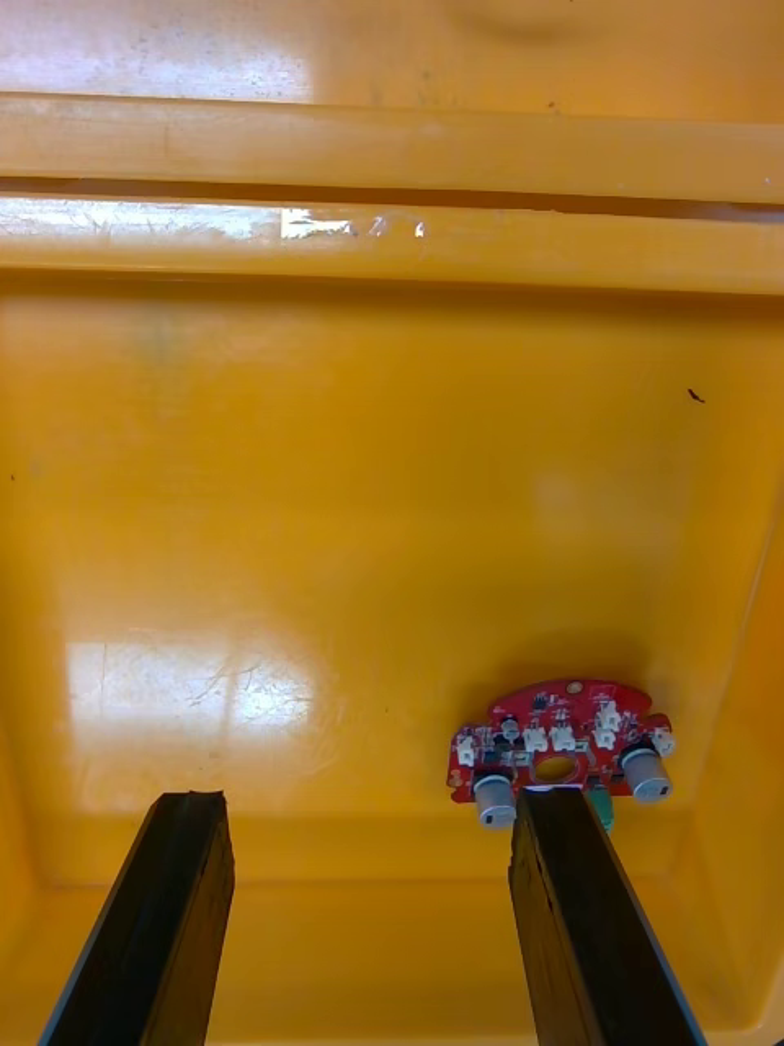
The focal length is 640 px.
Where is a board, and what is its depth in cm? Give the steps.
Location: (554, 747)
Edge pixels: (449, 768), (672, 729)
Size in the image = √((672 − 449)² + (768 − 729)²) = 226 px
Real size ≈ 9.3 cm
Depth = focal length × real size / size in the image = 640 × 9.3 / 226 = 26.3 cm
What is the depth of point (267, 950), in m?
0.278
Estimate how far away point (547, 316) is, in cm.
20.9
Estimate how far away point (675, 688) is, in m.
0.266
